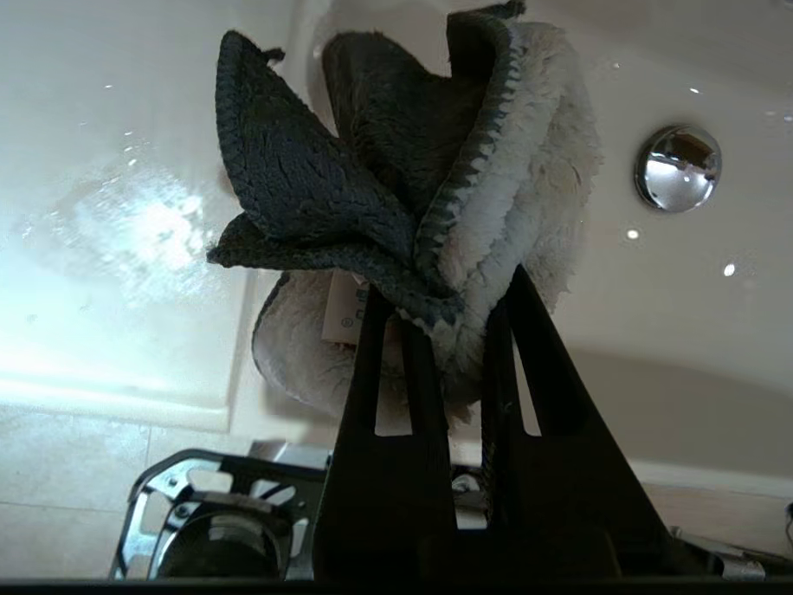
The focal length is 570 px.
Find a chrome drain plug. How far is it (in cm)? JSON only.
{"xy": [678, 168], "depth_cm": 43.1}
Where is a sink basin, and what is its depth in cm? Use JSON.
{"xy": [778, 300], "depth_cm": 47.7}
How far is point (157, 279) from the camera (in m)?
0.355
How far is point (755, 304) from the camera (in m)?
0.475
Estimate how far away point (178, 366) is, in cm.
36.6
